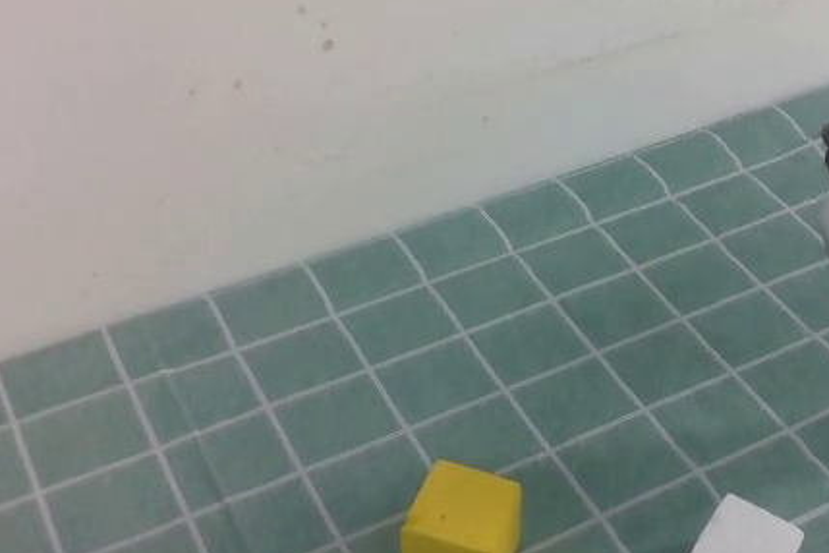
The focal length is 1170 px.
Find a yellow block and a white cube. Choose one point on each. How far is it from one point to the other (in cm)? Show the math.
Yellow block: pixel (460, 530), depth ≈ 43.2 cm
White cube: pixel (744, 550), depth ≈ 43.6 cm
Offset across the image ≈ 10.5 cm
Depth offset = 43.6 − 43.2 = 0.4 cm
Total distance = √(offset across the image² + depth offset²) = √(10.5² + 0.4²) = 10.5 cm
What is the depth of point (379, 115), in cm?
56.7
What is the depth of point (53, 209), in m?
0.507
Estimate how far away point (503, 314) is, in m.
0.573
